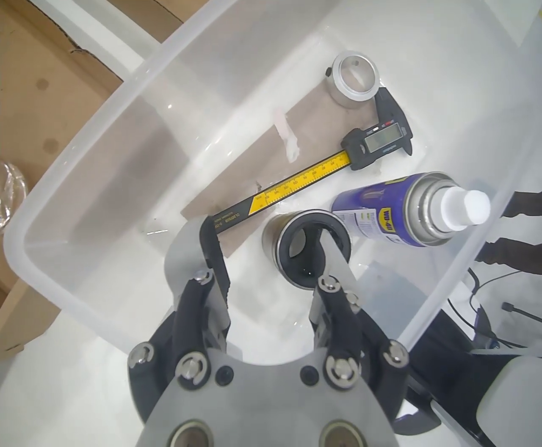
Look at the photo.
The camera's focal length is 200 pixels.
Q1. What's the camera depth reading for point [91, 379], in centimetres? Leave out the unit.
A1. 17.7

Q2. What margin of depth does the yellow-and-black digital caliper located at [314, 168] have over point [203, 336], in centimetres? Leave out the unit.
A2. 11.6

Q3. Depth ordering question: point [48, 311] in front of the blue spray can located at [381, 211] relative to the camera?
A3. No

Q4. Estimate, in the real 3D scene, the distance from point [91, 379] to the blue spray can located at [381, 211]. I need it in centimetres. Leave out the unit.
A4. 29.0

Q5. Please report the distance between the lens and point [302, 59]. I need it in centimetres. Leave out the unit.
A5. 18.8

